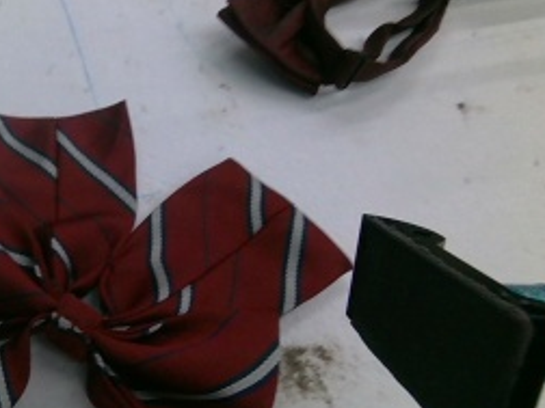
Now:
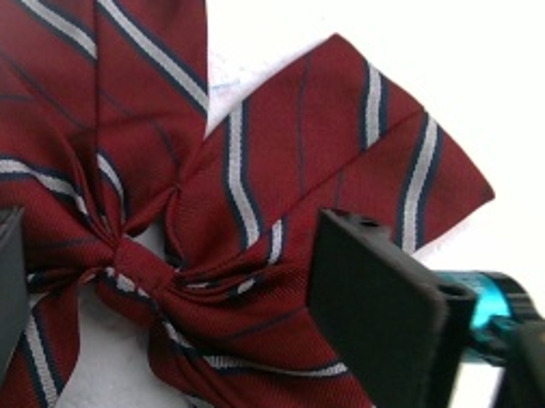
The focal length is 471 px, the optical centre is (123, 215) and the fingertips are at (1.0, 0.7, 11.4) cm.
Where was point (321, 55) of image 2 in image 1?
[217, 171]
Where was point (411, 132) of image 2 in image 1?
[284, 221]
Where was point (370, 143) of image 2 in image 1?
[256, 231]
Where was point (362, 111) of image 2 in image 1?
[248, 208]
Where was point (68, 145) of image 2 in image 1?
[31, 232]
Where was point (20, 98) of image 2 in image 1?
[1, 202]
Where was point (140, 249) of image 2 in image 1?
[78, 301]
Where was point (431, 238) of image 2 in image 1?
[307, 298]
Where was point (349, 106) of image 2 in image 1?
[239, 206]
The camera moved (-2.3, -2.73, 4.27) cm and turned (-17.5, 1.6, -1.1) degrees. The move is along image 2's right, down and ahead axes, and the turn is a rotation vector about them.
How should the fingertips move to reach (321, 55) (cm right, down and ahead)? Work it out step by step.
Match in image 1: (217, 171)
Lens distortion: small
Corrected for the turn = (217, 171) rotated by (17.5, -1.6, 1.1) degrees = (213, 19)
Parallax in x = 213 - 321 = -108 px
Pixels from centre = 213 - 123 = 90 px
Depth = (focal length * move right - pixels from centre * move ahead) / parallax = (471 * (-2.3) - 90 * 4.27) / (-108) = (-1083.3 - 384.3) / (-108) = -1467.6 / (-108) = 13.6 cm
Right of the camera = (x - centre x) * depth / focal length = (321 - 123) * 13.6 / 471 = 5.7 cm
Down from the camera = (y - centre y) * depth / focal length = (55 - 215) * 13.6 / 471 = -4.6 cm
Offset = (right, down, depth) - fingertips = (5.7, -4.6, 13.6) - (1.0, 0.7, 11.4) = (4.7, -5.3, 2.2) cm
Would the fingertips close on that exact spot? no
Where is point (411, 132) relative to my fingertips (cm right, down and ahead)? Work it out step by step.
Match in image 1: (284, 221)
Lens distortion: small
Corrected for the turn = (284, 221) rotated by (17.5, -1.6, 1.1) degrees = (277, 77)
Parallax in x = 277 - 411 = -134 px
Pixels from centre = 277 - 123 = 154 px
Depth = (focal length * move right - pixels from centre * move ahead) / parallax = (471 * (-2.3) - 154 * 4.27) / (-134) = (-1083.3 - 657.58) / (-134) = -1740.88 / (-134) = 13.0 cm
Right of the camera = (x - centre x) * depth / focal length = (411 - 123) * 13.0 / 471 = 7.9 cm
Down from the camera = (y - centre y) * depth / focal length = (132 - 215) * 13.0 / 471 = -2.3 cm
Offset = (right, down, depth) - fingertips = (7.9, -2.3, 13.0) - (1.0, 0.7, 11.4) = (6.9, -3.0, 1.6) cm
Would the fingertips close on that exact spot? no
